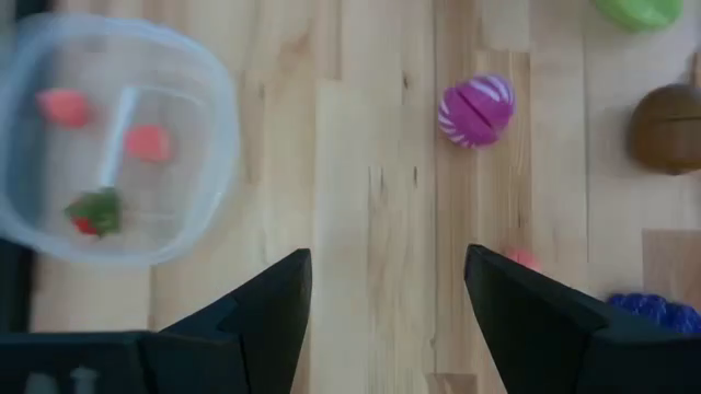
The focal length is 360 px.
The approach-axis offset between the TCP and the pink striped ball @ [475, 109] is 6.2 inches.
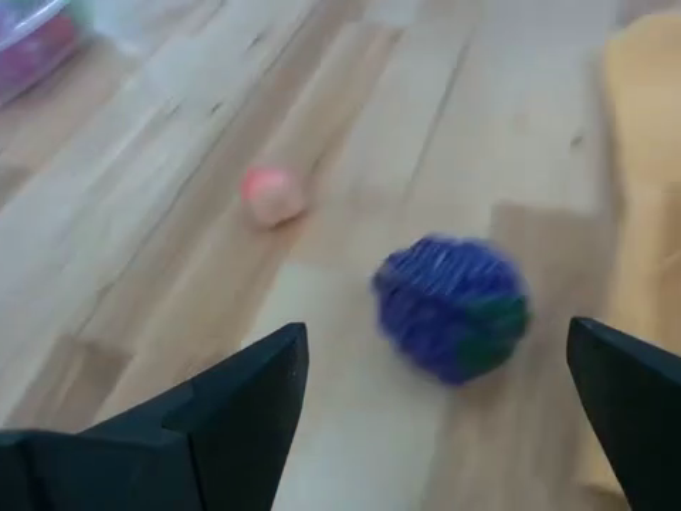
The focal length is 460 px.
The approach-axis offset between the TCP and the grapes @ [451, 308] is 1.1 inches.
